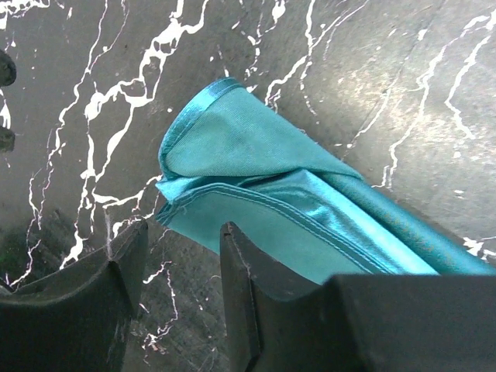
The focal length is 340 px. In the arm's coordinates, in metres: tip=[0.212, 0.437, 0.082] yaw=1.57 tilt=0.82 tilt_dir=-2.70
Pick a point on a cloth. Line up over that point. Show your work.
Cloth: at (249, 174)
Going straight down, the gripper lands at: (208, 214)
Error right in the image ≈ 0.022 m
Error up in the image ≈ 0.022 m
Image right, in the arm's axes = (cos(yaw), sin(yaw)) = (cos(1.57), sin(1.57)) = (0.001, 1.000)
Image up, in the arm's axes = (-sin(yaw), cos(yaw)) = (-1.000, 0.001)
Move = error right × image right + error up × image up = 0.022 × (0.001, 1.000) + 0.022 × (-1.000, 0.001) = (-0.022, 0.022) m
New position = tip + move = (0.212, 0.437) + (-0.022, 0.022) = (0.190, 0.459) m
Distance to move = √((-0.022)² + 0.022²) = 0.031 m
Lined up to begin with (within 0.02 m)? 0.031 ≥ 0.02, so no
